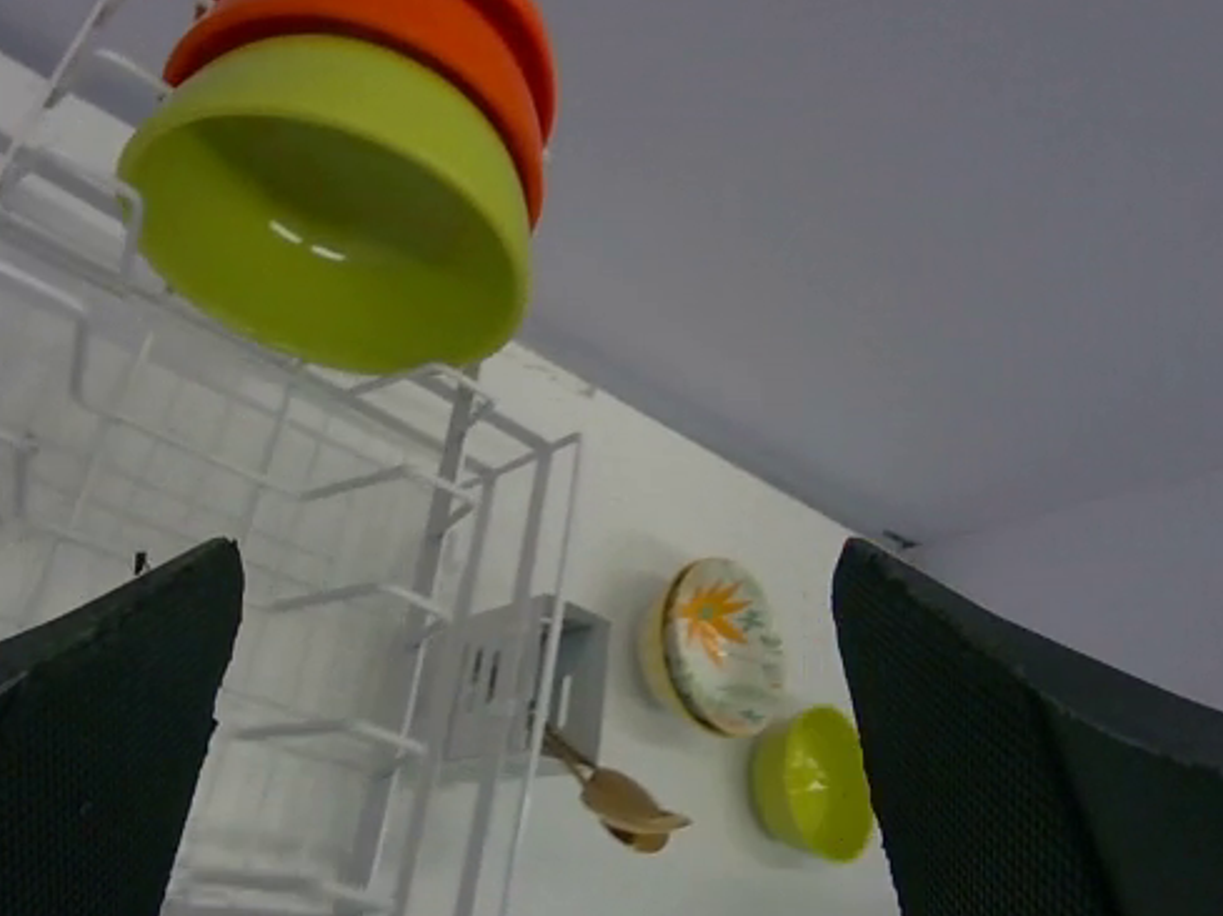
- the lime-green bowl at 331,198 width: 0.100 m
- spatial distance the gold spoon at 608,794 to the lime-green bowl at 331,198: 0.289 m
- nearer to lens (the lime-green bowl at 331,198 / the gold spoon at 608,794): the lime-green bowl
